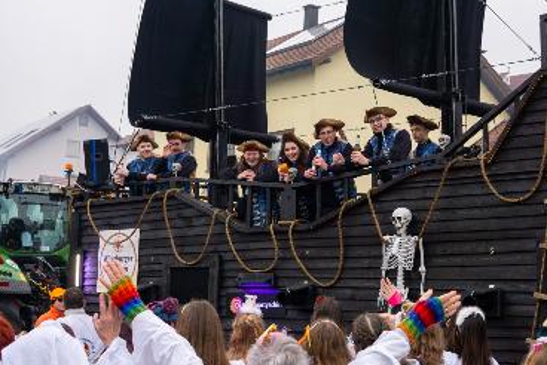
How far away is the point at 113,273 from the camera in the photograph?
4.25 metres

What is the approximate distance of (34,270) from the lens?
1802 cm

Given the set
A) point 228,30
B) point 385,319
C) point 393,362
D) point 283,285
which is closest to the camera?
point 393,362

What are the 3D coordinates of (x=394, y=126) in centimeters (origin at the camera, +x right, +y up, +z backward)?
(175, 81, -1394)

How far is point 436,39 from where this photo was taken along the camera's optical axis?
16407 mm

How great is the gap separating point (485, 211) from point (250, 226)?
4465 mm

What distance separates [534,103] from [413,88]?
168 inches

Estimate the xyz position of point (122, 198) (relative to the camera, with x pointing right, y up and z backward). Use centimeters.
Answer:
(-271, -28, -1761)

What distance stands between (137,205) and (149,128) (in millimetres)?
3249

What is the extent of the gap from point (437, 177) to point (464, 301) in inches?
65.2

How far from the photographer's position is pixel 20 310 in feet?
51.5

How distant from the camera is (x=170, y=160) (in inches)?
674

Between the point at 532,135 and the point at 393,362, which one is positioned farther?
the point at 532,135

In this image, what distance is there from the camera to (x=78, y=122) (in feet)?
191

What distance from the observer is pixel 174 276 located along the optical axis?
53.1ft

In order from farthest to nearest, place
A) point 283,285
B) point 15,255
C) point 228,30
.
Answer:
1. point 228,30
2. point 15,255
3. point 283,285

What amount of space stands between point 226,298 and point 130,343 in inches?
302

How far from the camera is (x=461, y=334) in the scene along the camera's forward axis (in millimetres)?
7012

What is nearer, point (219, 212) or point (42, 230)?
point (219, 212)

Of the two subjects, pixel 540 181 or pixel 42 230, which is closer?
pixel 540 181

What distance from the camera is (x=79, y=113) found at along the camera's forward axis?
5784 centimetres

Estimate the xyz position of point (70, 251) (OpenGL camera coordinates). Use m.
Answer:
(-3.72, -1.27, -18.02)

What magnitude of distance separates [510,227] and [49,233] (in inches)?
404
